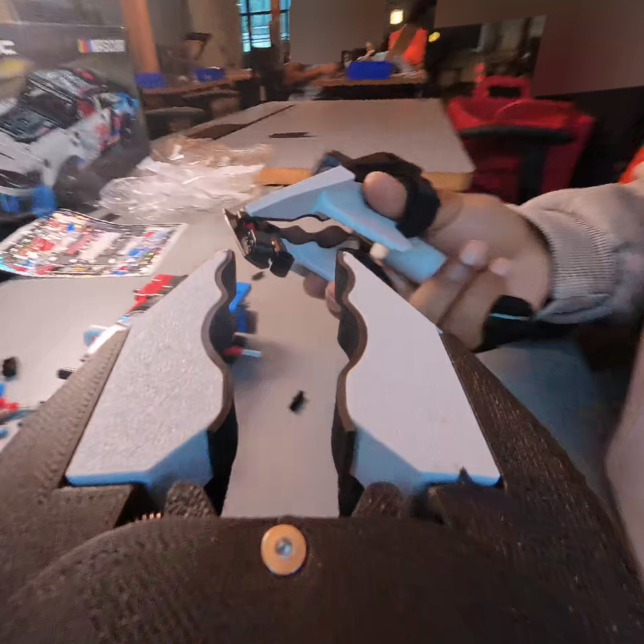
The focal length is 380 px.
Out of the loose black pin at x=296, y=401 and the surface at x=47, y=311, the one further from the camera is the surface at x=47, y=311.
Comparing the surface at x=566, y=513 and the surface at x=308, y=491, the smaller distance from the camera belongs to the surface at x=566, y=513.
From the look of it, the grey table at x=285, y=450 is 24.3 cm from the camera.
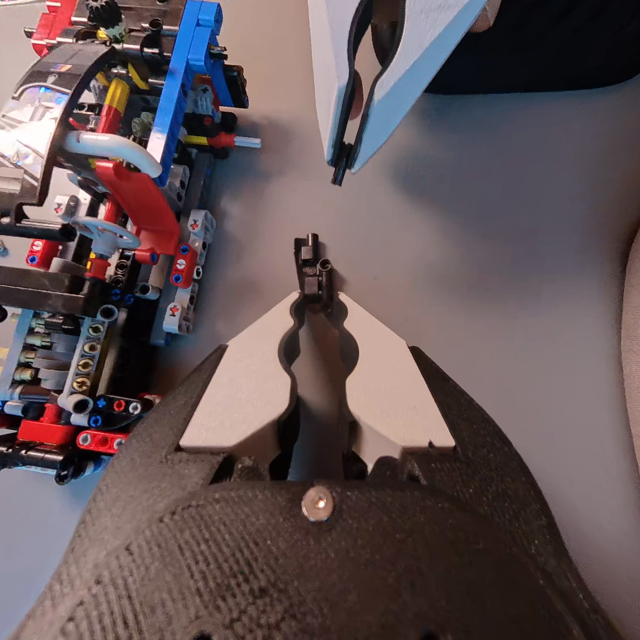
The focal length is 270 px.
Comparing the pin at x=338, y=175 and the surface at x=536, y=76, the smaller distance from the camera belongs to the pin at x=338, y=175.
From the look of it, the surface at x=160, y=393 is 14.9 cm from the camera.
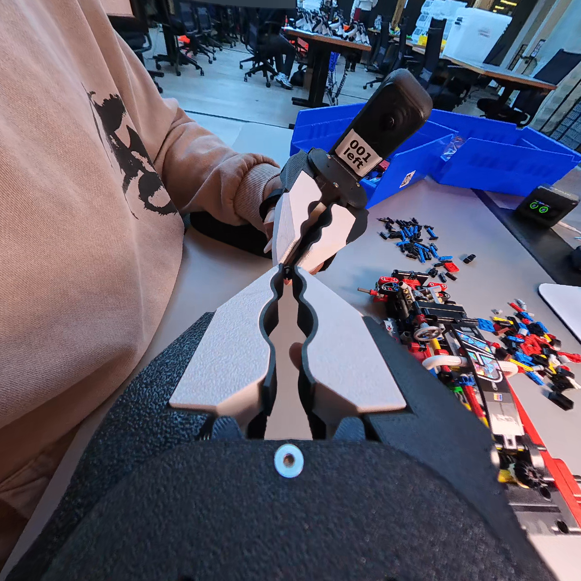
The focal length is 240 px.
Comparing the beige sleeve at x=217, y=185 and the surface at x=526, y=244, the smaller distance from the camera belongs to the beige sleeve at x=217, y=185.
From the look of it, the surface at x=330, y=229 is 18.8 cm from the camera.
